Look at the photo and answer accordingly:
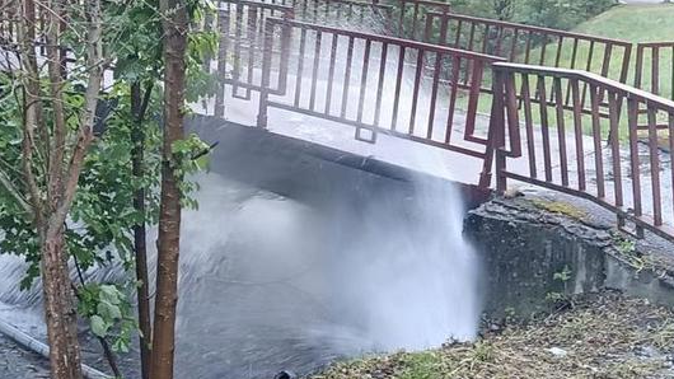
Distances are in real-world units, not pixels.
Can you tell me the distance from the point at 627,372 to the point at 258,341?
3.52 meters

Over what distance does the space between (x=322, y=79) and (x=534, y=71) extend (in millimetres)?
4020

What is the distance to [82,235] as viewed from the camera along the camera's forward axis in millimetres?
5236

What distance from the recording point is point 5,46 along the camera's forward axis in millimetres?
4363

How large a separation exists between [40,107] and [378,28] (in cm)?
886

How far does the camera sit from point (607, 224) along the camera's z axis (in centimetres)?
602

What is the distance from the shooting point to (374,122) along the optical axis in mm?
7900

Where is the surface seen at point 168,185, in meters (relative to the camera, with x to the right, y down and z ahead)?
(-0.96, -0.03, 4.92)

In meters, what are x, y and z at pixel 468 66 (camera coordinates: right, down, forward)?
(1.11, -1.04, 7.27)

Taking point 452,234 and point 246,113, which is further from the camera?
point 246,113

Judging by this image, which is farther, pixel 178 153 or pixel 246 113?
pixel 246 113

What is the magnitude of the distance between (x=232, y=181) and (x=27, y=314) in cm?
249

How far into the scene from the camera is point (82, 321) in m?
8.07

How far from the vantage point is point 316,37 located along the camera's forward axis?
8.34 meters

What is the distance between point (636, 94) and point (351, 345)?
2973 mm

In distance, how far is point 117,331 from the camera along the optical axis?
20.1ft

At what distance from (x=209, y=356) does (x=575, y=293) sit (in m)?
3.08

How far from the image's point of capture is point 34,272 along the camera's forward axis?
5214 mm

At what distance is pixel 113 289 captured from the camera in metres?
4.74

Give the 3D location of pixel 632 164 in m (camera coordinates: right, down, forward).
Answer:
(1.89, -0.16, 5.54)

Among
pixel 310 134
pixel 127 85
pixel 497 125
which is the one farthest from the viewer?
pixel 310 134

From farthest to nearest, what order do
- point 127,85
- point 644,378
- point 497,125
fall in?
point 497,125 → point 127,85 → point 644,378

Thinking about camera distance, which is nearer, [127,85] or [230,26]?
[127,85]
